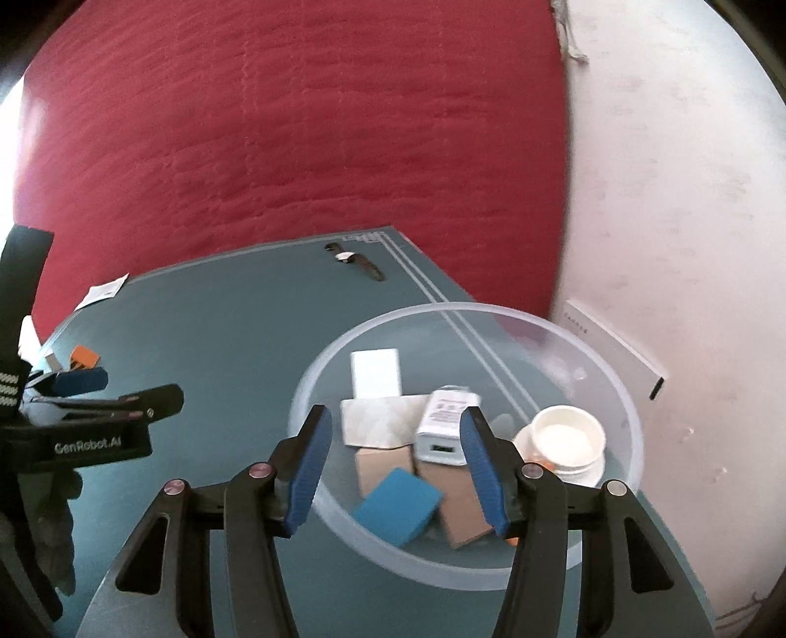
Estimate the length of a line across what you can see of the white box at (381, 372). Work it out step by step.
Real span ≈ 3.2 cm
Edges: (351, 376), (400, 371)
Span in the image = √((400 - 351)² + (376 - 371)²) = 49 px
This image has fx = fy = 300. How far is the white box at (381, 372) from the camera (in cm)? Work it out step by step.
Distance from the camera = focal length × real span / span in the image = 300 × 3.2 / 49 = 19.6 cm
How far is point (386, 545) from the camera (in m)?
0.10
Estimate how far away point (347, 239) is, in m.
0.56
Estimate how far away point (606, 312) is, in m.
0.66
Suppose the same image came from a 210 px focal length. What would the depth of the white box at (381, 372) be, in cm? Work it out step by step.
Distance from the camera = focal length × real span / span in the image = 210 × 3.2 / 49 = 13.7 cm
